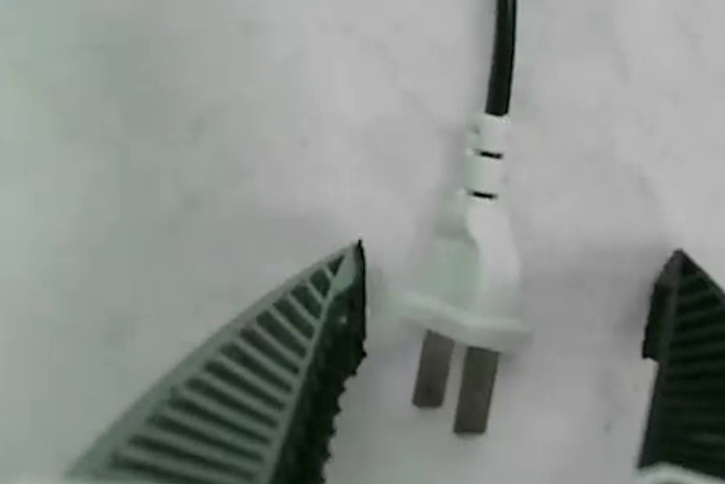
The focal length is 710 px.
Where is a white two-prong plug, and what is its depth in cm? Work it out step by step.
Position in the image: (464, 295)
Edge pixels: (414, 279), (521, 270)
Apparent size = sqrt((521 - 414)**2 + (279 - 270)**2) = 107 px
True size ~ 2.2 cm
Depth = focal length * true size / apparent size = 710 * 2.2 / 107 = 14.6 cm
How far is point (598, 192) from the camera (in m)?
0.129
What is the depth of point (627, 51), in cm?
12.4
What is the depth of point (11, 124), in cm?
16.9
